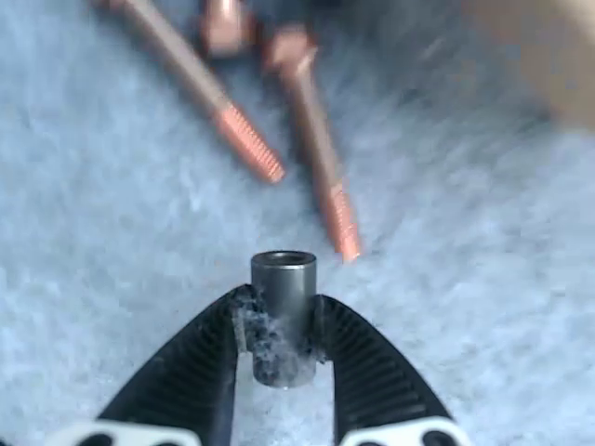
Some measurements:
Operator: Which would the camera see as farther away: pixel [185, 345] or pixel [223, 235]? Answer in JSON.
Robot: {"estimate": "pixel [223, 235]"}
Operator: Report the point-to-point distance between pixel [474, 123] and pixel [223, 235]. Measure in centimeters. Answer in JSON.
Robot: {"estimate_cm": 8.9}
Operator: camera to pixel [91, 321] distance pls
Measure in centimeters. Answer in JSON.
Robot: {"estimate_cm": 15.7}
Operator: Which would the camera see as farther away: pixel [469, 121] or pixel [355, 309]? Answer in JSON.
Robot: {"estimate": "pixel [355, 309]"}
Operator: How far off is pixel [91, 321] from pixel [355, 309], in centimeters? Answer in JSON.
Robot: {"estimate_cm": 9.9}
